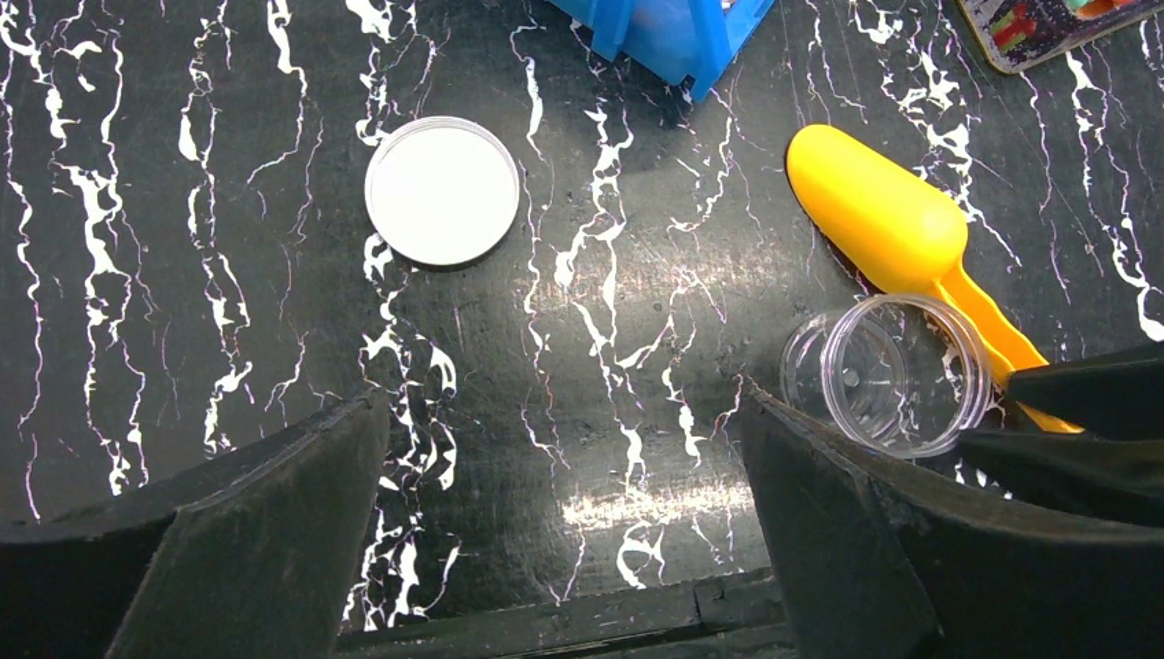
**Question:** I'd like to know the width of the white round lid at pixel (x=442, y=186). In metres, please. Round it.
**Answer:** 0.09 metres

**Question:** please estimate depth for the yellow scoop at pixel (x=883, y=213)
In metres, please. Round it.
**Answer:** 0.33 metres

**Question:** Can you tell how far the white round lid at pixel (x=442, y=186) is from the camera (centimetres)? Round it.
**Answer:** 34 centimetres

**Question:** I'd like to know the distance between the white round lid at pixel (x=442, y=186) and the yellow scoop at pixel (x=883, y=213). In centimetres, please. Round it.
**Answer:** 25 centimetres

